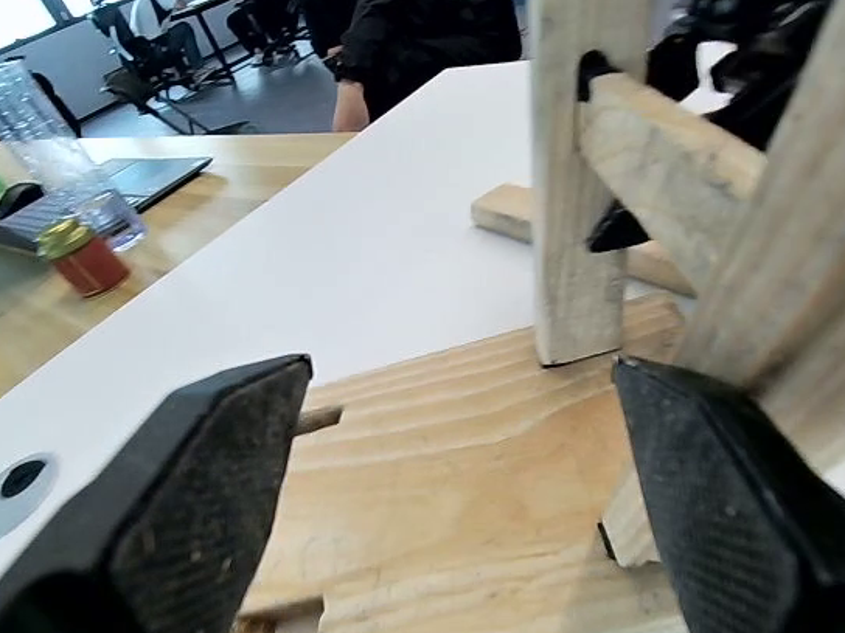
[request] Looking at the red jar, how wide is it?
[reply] About 5 centimeters
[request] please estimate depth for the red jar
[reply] About 44 centimeters
